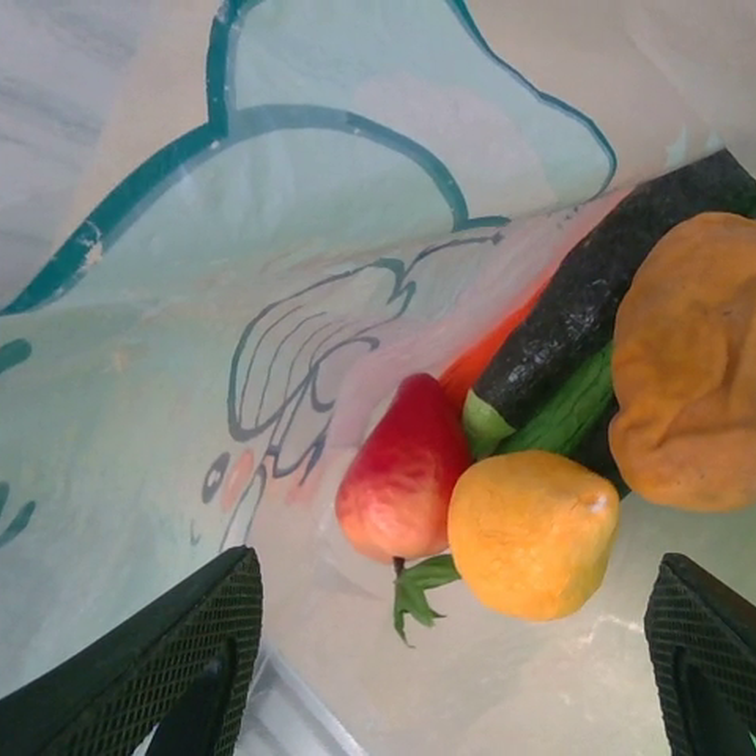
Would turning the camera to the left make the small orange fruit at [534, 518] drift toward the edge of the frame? Yes.
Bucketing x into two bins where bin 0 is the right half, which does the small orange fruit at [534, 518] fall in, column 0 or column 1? Column 0.
